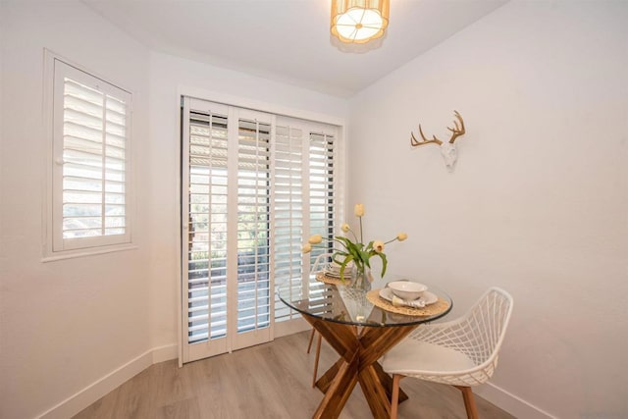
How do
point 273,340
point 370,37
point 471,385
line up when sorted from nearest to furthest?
1. point 471,385
2. point 370,37
3. point 273,340

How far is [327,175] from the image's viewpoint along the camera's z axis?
9.10 ft

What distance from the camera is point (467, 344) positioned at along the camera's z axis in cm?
174

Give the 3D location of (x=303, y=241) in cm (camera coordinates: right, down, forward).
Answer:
(-11, 33, 261)

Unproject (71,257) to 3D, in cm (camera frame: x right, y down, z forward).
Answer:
(-147, 29, 153)

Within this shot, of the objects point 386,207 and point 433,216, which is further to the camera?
point 386,207

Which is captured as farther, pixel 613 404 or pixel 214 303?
pixel 214 303

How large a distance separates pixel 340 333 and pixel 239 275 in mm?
1172

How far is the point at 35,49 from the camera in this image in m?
1.35

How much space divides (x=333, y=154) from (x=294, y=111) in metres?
0.62

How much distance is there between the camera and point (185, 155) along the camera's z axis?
204 cm

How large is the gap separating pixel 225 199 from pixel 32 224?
3.69ft

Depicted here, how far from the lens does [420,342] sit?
1467 mm

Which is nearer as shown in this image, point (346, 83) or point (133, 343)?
point (133, 343)

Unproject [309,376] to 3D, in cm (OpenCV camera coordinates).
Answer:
(-3, 126, 191)

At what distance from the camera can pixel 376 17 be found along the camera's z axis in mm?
1283

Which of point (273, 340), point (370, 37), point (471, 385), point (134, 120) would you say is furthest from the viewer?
point (273, 340)

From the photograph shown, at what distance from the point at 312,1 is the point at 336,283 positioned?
1766mm

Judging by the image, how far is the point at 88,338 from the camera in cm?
162

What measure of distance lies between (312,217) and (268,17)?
1713 mm

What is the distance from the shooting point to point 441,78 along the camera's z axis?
195 cm

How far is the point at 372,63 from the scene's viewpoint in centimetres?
222

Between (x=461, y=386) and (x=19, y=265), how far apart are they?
2.29 m
